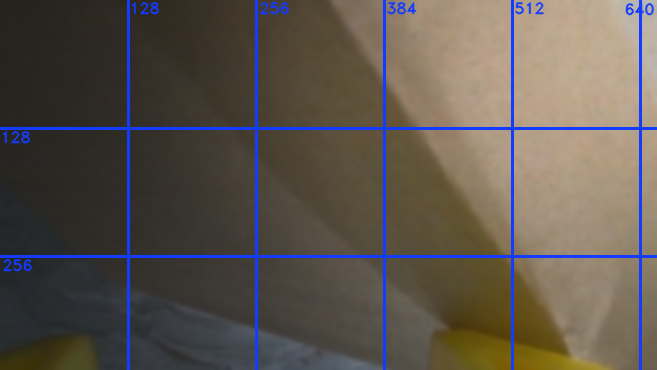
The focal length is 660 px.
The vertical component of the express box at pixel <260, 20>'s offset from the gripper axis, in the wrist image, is 5.4 centimetres up.
